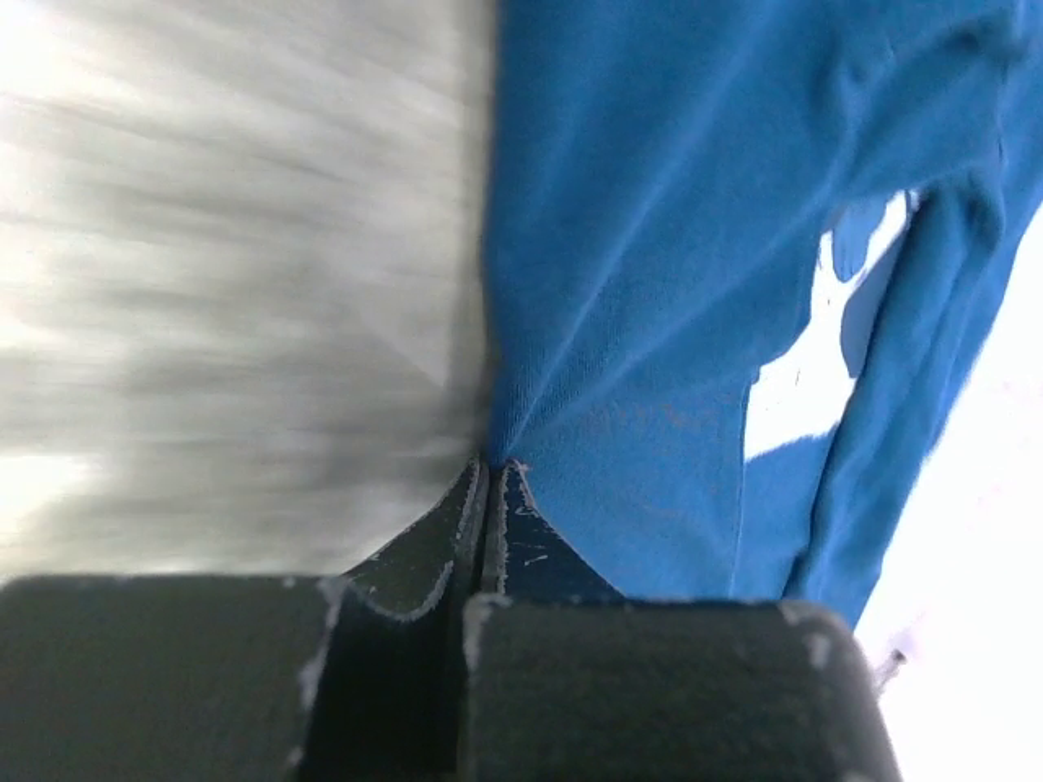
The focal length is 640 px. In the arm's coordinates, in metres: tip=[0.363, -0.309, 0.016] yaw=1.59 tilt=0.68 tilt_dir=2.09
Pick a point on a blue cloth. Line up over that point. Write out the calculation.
Blue cloth: at (682, 145)
Where the gripper would land: (485, 462)
Gap right in the picture ≈ 0.048 m
Gap up in the picture ≈ 0.067 m
Picture right, in the arm's axes = (cos(yaw), sin(yaw)) = (cos(1.59), sin(1.59)) = (-0.019, 1.000)
Picture up, in the arm's axes = (-sin(yaw), cos(yaw)) = (-1.000, -0.019)
Move = gap right × picture right + gap up × picture up = 0.048 × (-0.019, 1.000) + 0.067 × (-1.000, -0.019) = (-0.068, 0.047) m
Goal = tip + move = (0.363, -0.309) + (-0.068, 0.047) = (0.295, -0.262) m
Distance to move = √((-0.068)² + 0.047²) = 0.083 m
Already lined up (within 0.02 m)? 0.083 ≥ 0.02, so no
